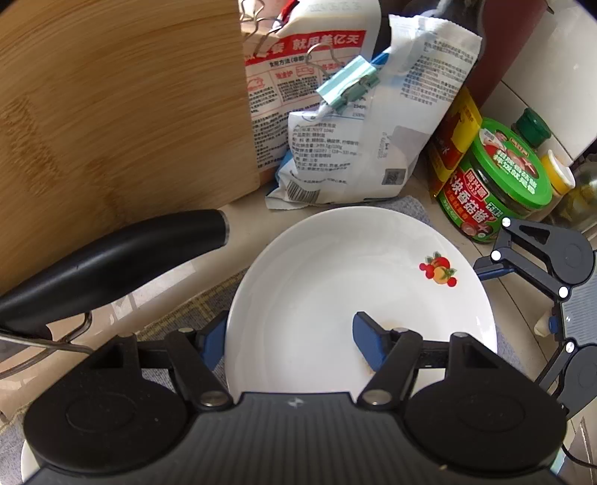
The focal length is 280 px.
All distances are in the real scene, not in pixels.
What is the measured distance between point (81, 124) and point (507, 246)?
0.836ft

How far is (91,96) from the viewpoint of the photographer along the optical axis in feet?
0.223

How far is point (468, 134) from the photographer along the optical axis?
0.163 meters

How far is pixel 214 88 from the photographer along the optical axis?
99mm

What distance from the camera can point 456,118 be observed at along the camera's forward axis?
6.80 inches

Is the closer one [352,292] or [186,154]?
[186,154]

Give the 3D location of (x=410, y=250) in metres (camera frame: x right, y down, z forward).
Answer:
(0.077, 0.000, 0.174)

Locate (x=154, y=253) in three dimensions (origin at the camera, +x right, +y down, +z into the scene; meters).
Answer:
(-0.058, 0.001, 0.105)

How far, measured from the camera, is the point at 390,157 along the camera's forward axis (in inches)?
6.94

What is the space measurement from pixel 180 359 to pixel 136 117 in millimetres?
90

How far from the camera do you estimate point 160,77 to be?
0.081 metres

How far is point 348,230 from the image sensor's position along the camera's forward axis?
166mm

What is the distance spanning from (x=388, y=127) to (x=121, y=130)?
149 mm

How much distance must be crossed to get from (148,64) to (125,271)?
0.270ft

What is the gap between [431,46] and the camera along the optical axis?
0.364 feet

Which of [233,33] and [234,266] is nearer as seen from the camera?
[233,33]

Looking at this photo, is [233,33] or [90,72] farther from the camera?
[233,33]
